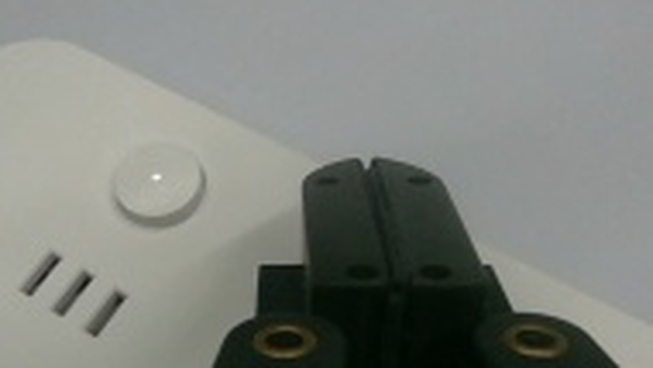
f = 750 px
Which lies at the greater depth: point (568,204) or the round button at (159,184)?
Point (568,204)
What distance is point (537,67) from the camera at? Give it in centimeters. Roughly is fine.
Roughly 17 cm
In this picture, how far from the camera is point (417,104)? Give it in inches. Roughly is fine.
Roughly 7 in
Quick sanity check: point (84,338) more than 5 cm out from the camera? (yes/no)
Yes
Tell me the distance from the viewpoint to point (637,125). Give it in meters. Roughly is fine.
Roughly 0.16 m
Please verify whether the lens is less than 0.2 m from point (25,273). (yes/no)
Yes
